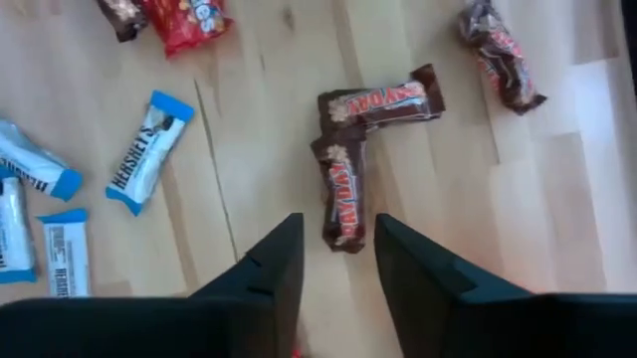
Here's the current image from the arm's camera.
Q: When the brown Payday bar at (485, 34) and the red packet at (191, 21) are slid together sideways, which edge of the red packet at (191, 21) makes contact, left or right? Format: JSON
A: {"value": "right"}
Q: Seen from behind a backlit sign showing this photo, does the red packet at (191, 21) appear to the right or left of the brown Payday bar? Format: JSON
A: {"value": "right"}
